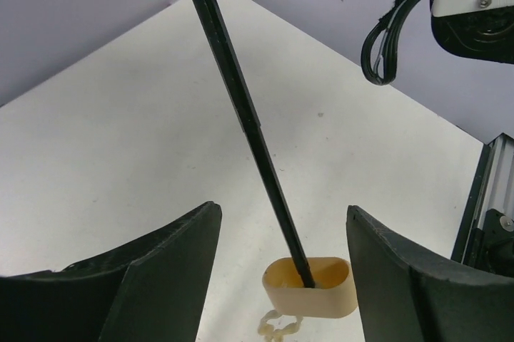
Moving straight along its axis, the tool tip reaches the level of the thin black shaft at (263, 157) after 0.013 m.
